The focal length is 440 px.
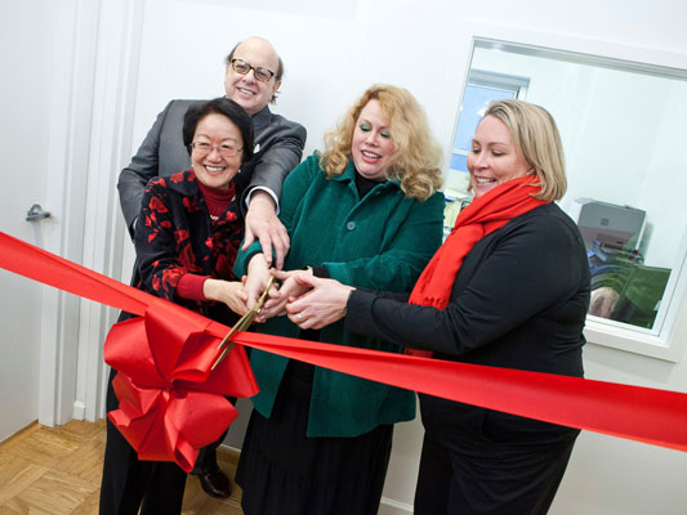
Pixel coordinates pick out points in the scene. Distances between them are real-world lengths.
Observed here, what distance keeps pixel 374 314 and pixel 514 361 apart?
41 centimetres

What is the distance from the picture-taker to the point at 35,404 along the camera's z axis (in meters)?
2.50

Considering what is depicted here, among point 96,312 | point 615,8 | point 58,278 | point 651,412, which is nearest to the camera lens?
point 651,412

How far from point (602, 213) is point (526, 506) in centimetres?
146

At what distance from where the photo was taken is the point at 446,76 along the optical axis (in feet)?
6.03

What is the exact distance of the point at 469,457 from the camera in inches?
49.4

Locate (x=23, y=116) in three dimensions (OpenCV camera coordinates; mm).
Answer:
(-1500, -663, 2094)

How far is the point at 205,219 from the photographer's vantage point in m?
1.46

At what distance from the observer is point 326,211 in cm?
142

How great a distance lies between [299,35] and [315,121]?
0.39 metres

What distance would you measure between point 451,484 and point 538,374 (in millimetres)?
526

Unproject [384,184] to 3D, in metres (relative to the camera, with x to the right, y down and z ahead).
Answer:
(0.13, -0.23, 1.38)

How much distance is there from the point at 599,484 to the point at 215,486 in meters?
1.89

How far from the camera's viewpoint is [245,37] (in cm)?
208

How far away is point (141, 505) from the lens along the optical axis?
1847mm

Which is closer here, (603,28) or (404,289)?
(404,289)

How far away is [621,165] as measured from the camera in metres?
2.04

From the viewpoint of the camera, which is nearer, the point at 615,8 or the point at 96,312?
the point at 615,8

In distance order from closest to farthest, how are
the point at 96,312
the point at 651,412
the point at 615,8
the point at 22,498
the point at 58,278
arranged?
the point at 651,412, the point at 58,278, the point at 615,8, the point at 22,498, the point at 96,312

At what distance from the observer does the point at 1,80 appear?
197cm

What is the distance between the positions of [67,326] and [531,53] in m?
2.71

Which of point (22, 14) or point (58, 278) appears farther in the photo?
point (22, 14)

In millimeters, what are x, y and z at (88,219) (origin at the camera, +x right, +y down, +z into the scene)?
(-1351, -202, 2354)
